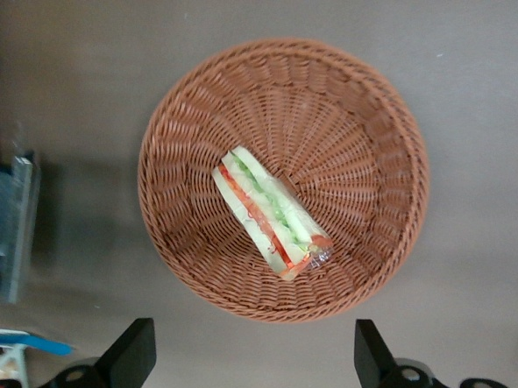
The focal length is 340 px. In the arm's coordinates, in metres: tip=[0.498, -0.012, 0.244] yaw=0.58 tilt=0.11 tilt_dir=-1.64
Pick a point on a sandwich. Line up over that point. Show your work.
Sandwich: at (273, 214)
Going straight down, the gripper lands at: (277, 236)
Offset right in the image ≈ -0.005 m
Offset up in the image ≈ 0.015 m
Image right, in the arm's axes = (cos(yaw), sin(yaw)) = (cos(0.58), sin(0.58)) = (0.836, 0.548)
Image up, in the arm's axes = (-sin(yaw), cos(yaw)) = (-0.548, 0.836)
Move = offset right × image right + offset up × image up = -0.005 × (0.836, 0.548) + 0.015 × (-0.548, 0.836) = (-0.012, 0.010) m
Goal = tip + move = (0.498, -0.012) + (-0.012, 0.010) = (0.486, -0.002) m
Length of the move = √((-0.012)² + 0.010²) = 0.016 m
Lined up before the move (within 0.02 m)? 0.016 < 0.02, so yes
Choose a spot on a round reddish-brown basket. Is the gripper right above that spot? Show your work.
Round reddish-brown basket: at (368, 132)
Going straight down, the gripper lands at: (277, 236)
Offset right in the image ≈ 0.090 m
Offset up in the image ≈ 0.084 m
Image right, in the arm's axes = (cos(yaw), sin(yaw)) = (cos(0.58), sin(0.58)) = (0.836, 0.548)
Image up, in the arm's axes = (-sin(yaw), cos(yaw)) = (-0.548, 0.836)
Move = offset right × image right + offset up × image up = 0.090 × (0.836, 0.548) + 0.084 × (-0.548, 0.836) = (0.029, 0.120) m
Goal = tip + move = (0.498, -0.012) + (0.029, 0.120) = (0.527, 0.108) m
Length of the move = √(0.029² + 0.120²) = 0.123 m
Lined up (within 0.02 m)? 0.123 ≥ 0.02, so no
